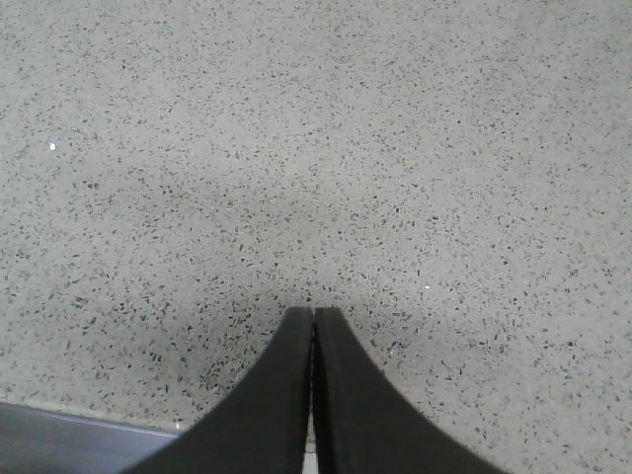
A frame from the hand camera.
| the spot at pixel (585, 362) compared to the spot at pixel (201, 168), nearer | the spot at pixel (585, 362) |
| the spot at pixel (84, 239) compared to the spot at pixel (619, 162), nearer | the spot at pixel (84, 239) |
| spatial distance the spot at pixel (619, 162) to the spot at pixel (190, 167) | 27 cm |
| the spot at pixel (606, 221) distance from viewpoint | 29 cm |
